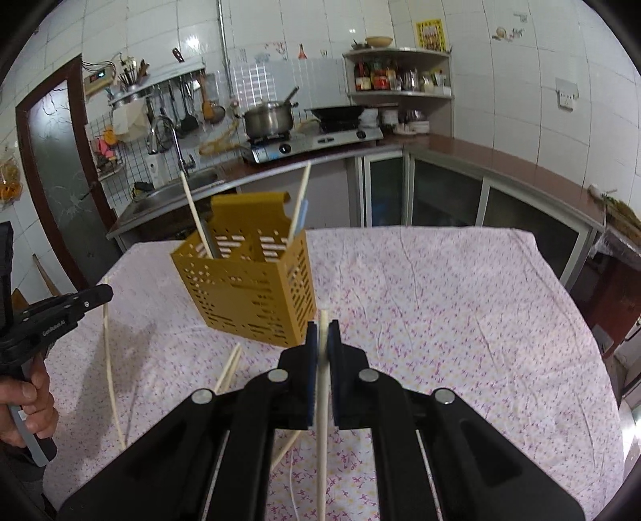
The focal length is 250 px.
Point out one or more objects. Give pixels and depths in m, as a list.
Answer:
- holder (248,289): 0.250 m

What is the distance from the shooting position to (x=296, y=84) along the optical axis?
129.8 centimetres

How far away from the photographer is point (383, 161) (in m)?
1.22

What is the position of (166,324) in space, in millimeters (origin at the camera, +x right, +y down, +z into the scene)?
(-252, 98, 337)

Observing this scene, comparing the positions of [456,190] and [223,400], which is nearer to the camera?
[223,400]

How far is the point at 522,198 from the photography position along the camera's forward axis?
2.322ft

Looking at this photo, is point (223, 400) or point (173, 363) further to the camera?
point (173, 363)

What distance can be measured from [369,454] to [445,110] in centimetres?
193.2

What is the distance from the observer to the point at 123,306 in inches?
14.78

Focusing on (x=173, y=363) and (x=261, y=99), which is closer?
(x=173, y=363)

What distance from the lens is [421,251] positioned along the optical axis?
0.42m

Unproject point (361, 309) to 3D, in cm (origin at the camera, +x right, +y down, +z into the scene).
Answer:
(5.6, 6.3, 33.6)

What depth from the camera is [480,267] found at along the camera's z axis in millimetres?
365

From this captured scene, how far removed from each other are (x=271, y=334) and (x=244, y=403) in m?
0.23

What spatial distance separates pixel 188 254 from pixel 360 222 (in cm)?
117.5

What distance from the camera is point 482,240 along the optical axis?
0.42 metres

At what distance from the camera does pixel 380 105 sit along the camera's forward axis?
1370mm

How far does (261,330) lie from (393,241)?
293 millimetres
